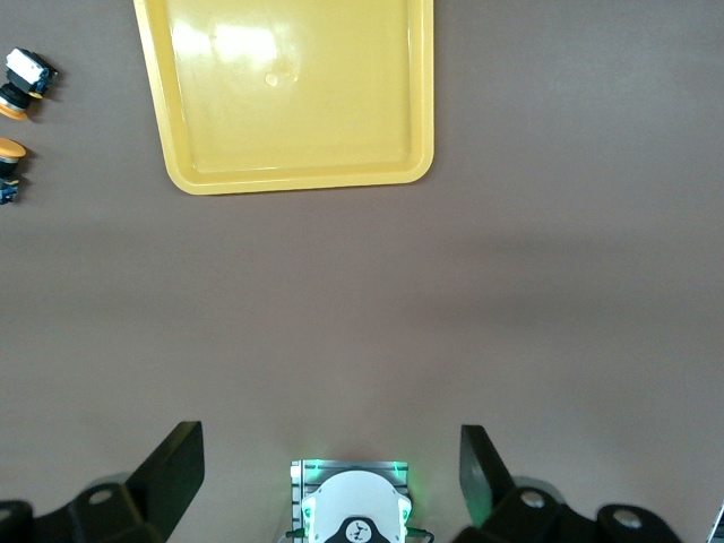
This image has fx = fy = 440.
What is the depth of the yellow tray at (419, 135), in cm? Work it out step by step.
True size ≈ 33.6 cm
Edges: (153, 97), (433, 97)
Size in the image = 433 - 153 = 280 px
Depth = focal length * true size / size in the image = 440 * 33.6 / 280 = 52.8 cm
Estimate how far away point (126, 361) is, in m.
0.658
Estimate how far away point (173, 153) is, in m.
0.541
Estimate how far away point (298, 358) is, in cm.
66.1
